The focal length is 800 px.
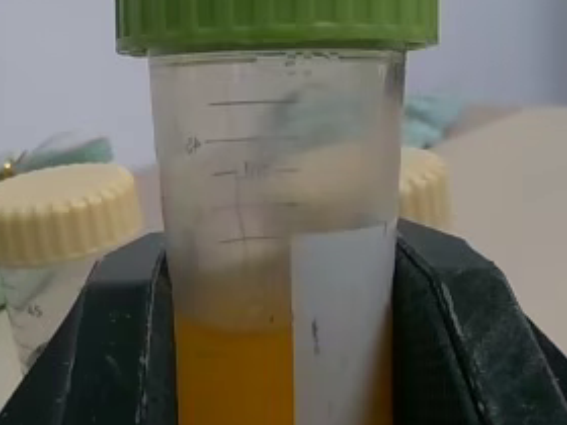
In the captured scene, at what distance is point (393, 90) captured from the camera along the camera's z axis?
3.19 inches

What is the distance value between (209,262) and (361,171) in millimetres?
17

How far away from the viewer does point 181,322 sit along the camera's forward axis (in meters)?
0.083

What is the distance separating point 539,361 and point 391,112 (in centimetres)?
2.7

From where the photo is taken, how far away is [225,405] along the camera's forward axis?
0.263ft

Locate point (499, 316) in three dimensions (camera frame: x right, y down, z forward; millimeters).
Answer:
(19, 9, 74)

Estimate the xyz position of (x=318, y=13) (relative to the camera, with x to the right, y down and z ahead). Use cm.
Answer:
(0.3, -1.8, 7.1)

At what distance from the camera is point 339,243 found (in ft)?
0.255

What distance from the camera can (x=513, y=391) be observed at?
6.6 cm

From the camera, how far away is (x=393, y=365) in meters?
0.084

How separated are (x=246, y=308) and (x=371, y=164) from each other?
19 mm

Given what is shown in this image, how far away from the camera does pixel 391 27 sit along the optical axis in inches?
2.92

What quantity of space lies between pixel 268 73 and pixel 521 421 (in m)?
0.037

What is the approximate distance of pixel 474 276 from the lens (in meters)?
0.078

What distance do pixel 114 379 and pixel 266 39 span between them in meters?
0.033

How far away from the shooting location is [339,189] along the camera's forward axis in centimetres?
7.7

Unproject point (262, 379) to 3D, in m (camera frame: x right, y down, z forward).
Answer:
(-0.002, 0.016, 0.079)

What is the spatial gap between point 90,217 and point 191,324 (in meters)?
0.080
